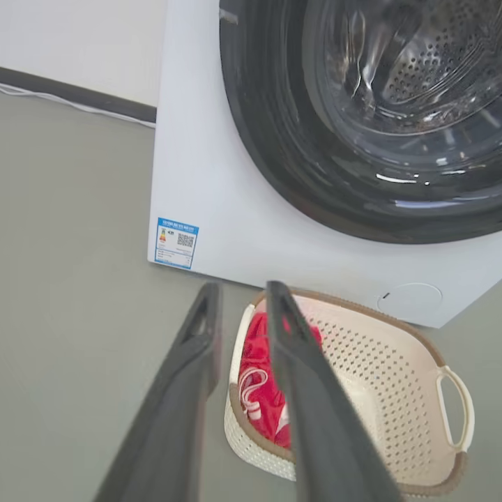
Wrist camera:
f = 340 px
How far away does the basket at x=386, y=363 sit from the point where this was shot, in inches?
20.8 inches
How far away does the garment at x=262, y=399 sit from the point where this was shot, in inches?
16.1 inches
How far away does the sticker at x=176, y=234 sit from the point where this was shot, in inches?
21.7 inches
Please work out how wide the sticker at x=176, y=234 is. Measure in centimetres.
6.5 centimetres
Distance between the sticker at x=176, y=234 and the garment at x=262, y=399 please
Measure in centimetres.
28.0 centimetres
